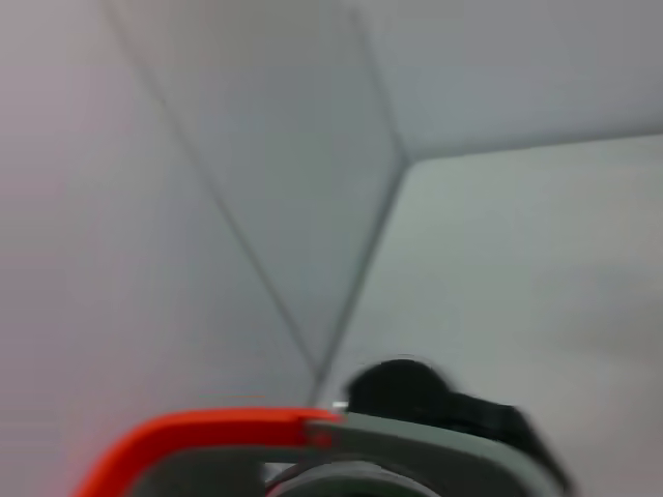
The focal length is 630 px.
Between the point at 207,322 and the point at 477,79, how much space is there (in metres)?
0.463

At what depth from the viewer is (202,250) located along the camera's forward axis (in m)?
0.483

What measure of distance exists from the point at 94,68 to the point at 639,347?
46.4 cm

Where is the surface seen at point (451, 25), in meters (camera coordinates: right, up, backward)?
(0.142, 0.255, -0.714)

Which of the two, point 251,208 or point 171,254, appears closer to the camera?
point 171,254

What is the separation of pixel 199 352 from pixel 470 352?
0.252m

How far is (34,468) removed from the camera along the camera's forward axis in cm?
34.3

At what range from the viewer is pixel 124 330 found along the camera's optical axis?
407mm

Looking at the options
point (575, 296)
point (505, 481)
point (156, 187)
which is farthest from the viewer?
point (575, 296)

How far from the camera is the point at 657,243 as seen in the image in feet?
1.988

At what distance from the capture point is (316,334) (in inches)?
25.01

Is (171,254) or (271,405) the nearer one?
(171,254)

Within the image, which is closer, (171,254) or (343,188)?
(171,254)

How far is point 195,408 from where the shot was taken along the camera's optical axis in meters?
0.464

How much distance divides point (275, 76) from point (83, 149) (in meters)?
0.252

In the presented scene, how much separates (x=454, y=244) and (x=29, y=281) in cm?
46.7

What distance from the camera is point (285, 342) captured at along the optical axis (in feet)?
1.912

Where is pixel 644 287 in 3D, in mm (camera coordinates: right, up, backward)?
(287, -31, -571)

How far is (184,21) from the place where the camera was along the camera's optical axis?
0.480 m

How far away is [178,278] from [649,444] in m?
0.361

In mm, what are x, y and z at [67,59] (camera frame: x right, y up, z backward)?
(-152, 115, -379)

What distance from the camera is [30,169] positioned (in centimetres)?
35.2

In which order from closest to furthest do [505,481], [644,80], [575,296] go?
[505,481]
[575,296]
[644,80]
